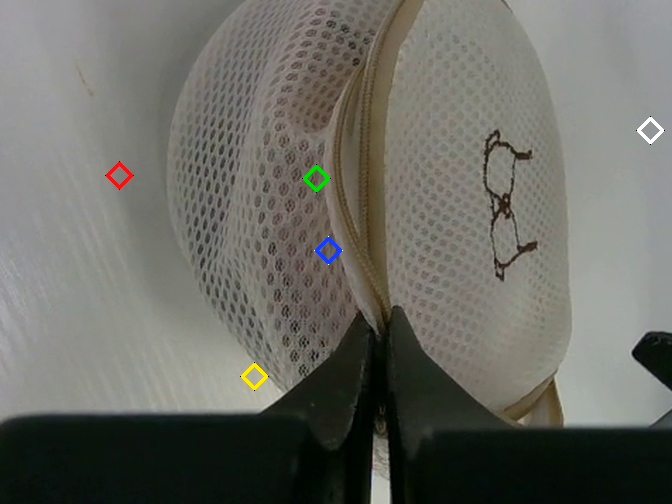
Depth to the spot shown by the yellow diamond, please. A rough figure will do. approx. 243 millimetres
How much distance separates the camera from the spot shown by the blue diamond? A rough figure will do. approx. 148 millimetres
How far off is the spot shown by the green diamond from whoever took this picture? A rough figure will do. approx. 151 millimetres
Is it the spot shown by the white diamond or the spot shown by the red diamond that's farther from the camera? the spot shown by the white diamond
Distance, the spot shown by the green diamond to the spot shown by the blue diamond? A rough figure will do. approx. 20 millimetres
